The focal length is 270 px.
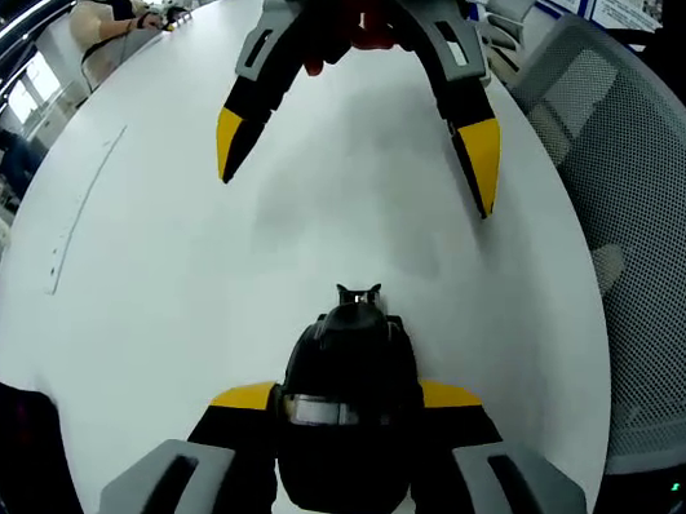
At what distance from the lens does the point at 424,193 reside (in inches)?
7.89

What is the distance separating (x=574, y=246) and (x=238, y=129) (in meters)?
0.27

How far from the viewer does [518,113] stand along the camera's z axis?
23.3 centimetres

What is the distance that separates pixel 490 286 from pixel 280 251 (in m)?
0.15

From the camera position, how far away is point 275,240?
19.5cm

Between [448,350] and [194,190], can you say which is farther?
[194,190]

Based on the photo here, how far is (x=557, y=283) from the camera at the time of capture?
0.533ft

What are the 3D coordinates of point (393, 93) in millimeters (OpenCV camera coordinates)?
(53, -177, 255)

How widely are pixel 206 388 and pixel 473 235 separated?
21.8 centimetres

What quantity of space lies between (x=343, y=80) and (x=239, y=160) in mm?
195

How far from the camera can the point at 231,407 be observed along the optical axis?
0.270ft

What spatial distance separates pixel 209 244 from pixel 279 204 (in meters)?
0.07

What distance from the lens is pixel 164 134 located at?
280 mm

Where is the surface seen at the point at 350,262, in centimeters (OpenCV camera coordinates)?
(0.5, 0.4, 18.3)

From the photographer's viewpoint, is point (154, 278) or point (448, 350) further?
point (154, 278)

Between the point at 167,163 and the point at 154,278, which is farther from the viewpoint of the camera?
the point at 167,163

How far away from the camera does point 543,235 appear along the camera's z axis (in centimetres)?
17.7

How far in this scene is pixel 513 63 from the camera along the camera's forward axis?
136.1cm

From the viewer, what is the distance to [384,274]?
0.18 m

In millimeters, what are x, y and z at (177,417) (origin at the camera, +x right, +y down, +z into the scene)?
(-119, 114, 143)

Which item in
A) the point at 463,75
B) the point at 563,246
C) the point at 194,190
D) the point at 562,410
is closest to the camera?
the point at 463,75

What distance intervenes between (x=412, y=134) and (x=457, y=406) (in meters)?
0.22

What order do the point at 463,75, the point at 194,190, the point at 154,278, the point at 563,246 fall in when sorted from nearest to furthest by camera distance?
the point at 463,75
the point at 563,246
the point at 154,278
the point at 194,190
